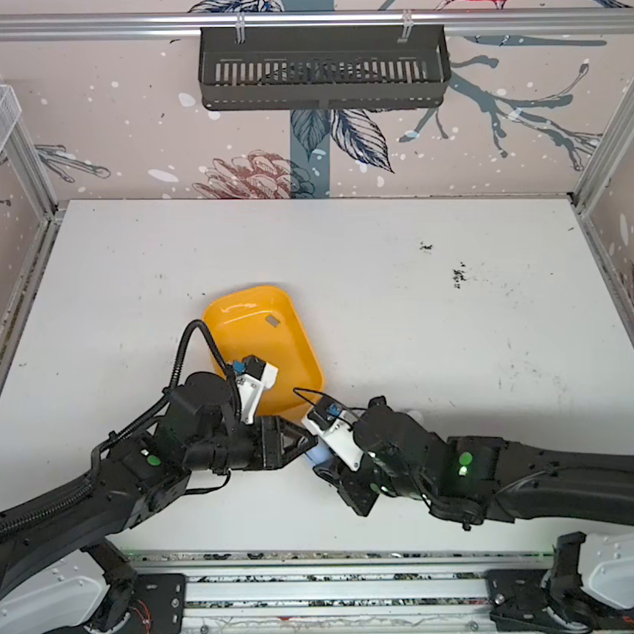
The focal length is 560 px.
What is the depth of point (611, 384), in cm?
95.7
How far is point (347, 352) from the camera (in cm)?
100.4
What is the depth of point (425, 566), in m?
0.798
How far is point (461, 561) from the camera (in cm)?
81.3
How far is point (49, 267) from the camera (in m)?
1.137
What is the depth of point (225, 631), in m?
0.732
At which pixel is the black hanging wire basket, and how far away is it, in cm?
(321, 68), 105.8 cm
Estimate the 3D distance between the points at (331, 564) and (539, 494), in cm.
37.6
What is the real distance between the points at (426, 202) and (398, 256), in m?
0.175
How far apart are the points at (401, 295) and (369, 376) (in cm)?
18.9
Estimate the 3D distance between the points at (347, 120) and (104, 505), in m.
0.832
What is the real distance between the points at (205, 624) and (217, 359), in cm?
34.4
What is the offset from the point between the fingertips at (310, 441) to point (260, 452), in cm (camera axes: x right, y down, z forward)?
-6.5, -1.5, -8.4
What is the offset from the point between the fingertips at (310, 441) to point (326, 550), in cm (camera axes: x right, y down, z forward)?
2.4, 16.7, 2.5
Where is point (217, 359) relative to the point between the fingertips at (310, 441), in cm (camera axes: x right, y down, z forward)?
-12.8, -11.8, -1.8
